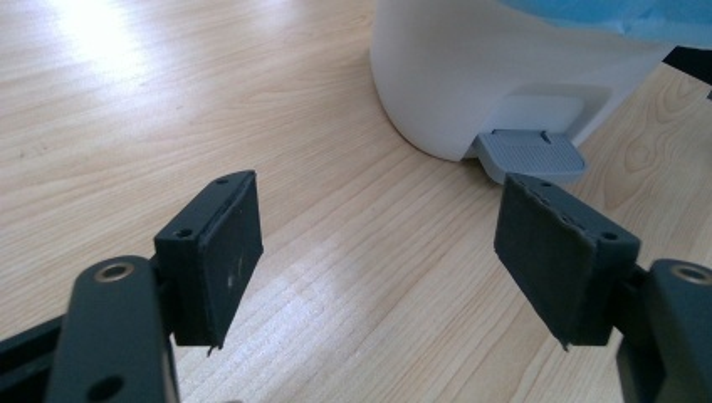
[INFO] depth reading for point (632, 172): 0.285m
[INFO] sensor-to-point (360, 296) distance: 0.189m
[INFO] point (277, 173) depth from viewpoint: 0.229m
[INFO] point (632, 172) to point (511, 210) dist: 0.253m
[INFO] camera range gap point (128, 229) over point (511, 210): 0.087m
